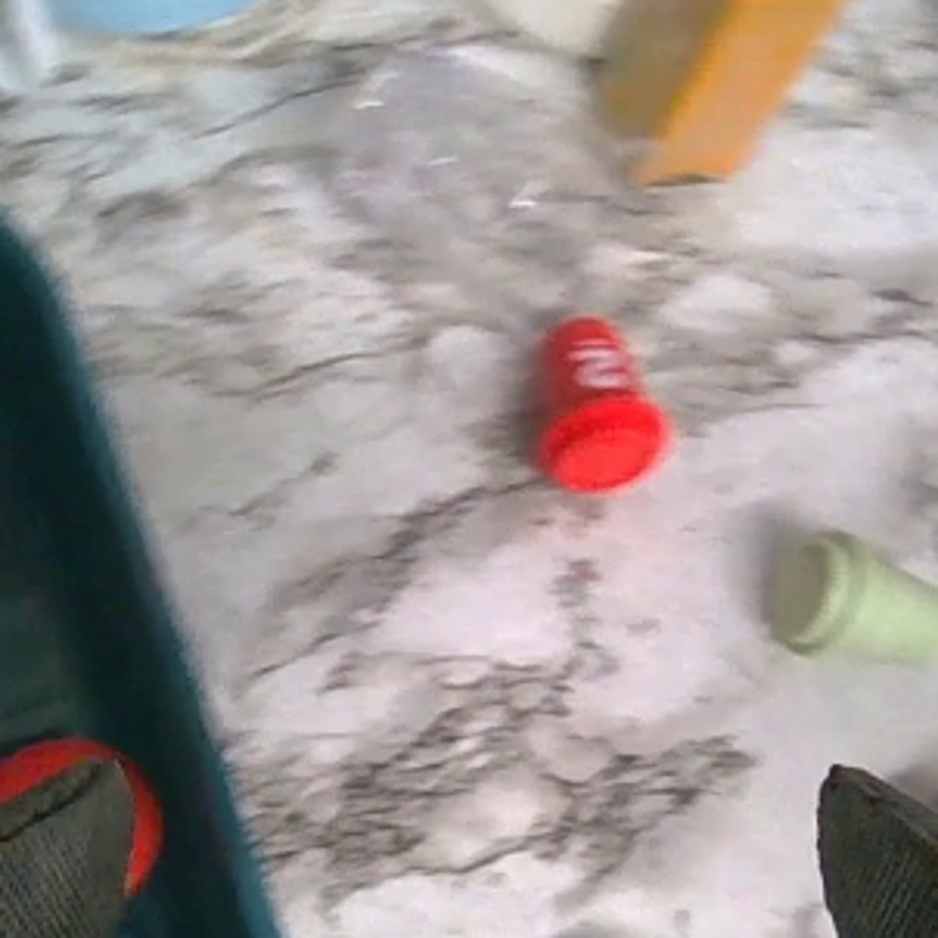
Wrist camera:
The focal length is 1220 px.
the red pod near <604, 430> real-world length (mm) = 47
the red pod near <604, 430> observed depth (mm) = 322
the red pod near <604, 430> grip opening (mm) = 31
